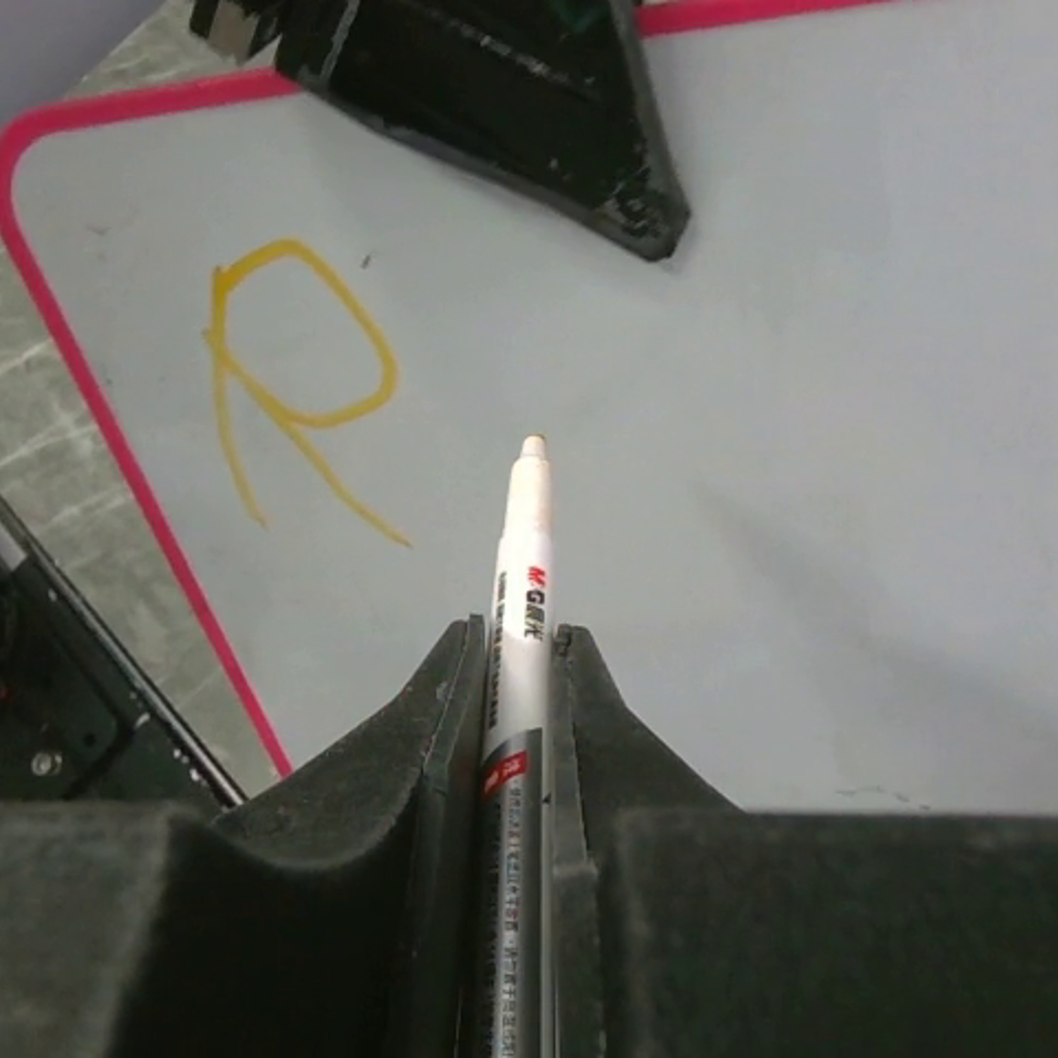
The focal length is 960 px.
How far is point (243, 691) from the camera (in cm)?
31.3
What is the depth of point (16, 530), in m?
0.498
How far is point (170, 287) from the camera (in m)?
0.228
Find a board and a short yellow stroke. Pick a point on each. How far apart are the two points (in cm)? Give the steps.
Board: pixel (1012, 424), depth: about 22.9 cm
Short yellow stroke: pixel (292, 419), depth: about 24.9 cm
Gap across the image: about 17.9 cm
Depth gap = 24.9 - 22.9 = 2.0 cm
Total distance = sqrt(gap across the image^2 + depth gap^2) = sqrt(17.9^2 + 2.0^2) = 18.0 cm
